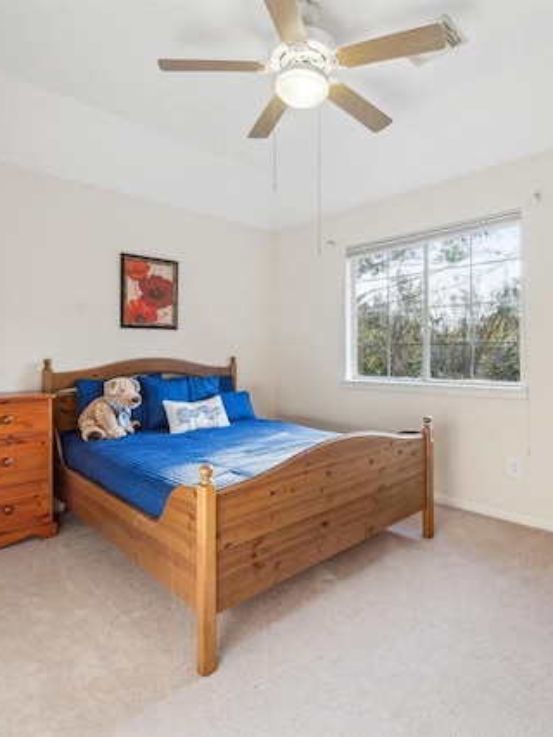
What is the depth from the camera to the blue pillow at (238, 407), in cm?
374.4
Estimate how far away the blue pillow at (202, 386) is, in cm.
369.6
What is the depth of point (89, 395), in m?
3.21
